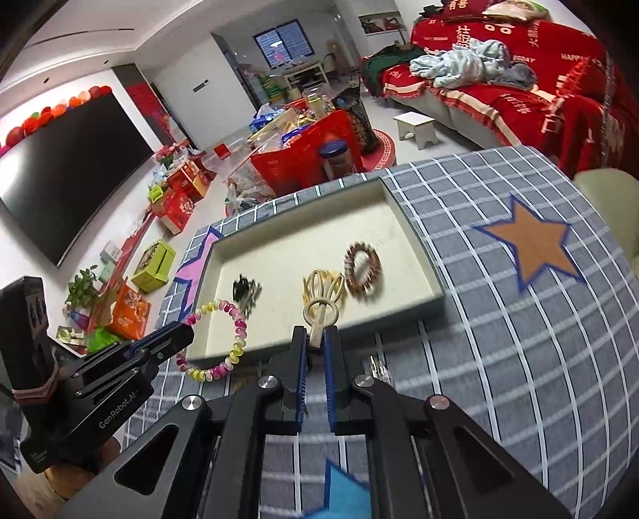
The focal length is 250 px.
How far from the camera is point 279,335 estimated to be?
0.263 meters

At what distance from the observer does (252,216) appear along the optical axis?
45.7cm

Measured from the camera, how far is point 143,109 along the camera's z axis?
84.91 inches

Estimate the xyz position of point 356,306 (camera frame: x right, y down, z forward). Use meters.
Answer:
(0.045, 0.034, 0.249)

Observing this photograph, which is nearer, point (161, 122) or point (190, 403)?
point (190, 403)

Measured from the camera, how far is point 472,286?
21.0 cm

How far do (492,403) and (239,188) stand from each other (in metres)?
0.895

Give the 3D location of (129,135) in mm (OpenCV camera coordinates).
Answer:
(-2044, -1534, 1840)

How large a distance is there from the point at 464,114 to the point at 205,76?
14.567ft

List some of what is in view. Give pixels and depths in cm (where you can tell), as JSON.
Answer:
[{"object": "cream ring-ended clip", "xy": [322, 315]}, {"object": "brown beaded bracelet", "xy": [362, 272]}, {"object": "cream tray", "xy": [256, 244], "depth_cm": 38.4}, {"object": "gold clip", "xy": [324, 286], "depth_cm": 22.4}]

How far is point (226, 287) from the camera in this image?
355 mm

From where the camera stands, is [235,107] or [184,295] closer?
[184,295]

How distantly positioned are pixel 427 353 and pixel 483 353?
2.09 inches

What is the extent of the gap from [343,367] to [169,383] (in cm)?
31.5

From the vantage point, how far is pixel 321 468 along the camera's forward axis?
0.161m

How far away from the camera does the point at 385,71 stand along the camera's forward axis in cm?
167.1

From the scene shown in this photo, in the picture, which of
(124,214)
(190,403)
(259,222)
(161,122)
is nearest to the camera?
(190,403)

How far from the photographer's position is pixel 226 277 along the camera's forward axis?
370 millimetres
